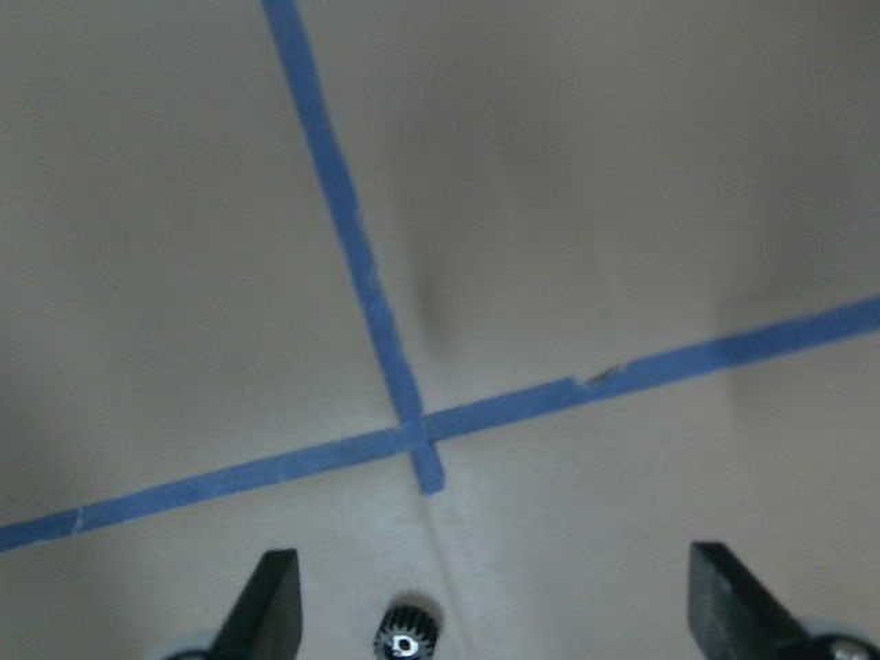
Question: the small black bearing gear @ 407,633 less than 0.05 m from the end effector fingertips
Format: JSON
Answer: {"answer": false}

